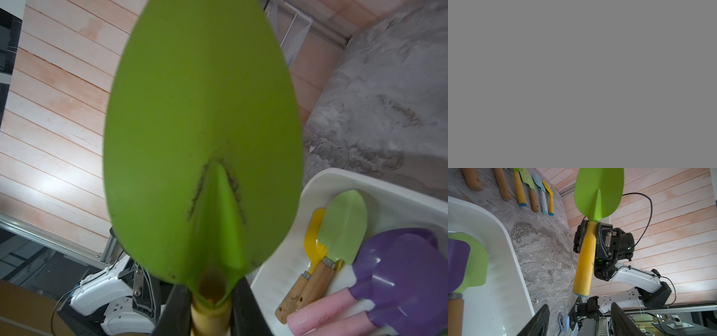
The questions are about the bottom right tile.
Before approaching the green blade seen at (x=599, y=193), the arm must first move 0.029 metres to the right and 0.101 metres up.
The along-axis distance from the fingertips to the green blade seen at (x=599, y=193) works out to 0.103 metres.
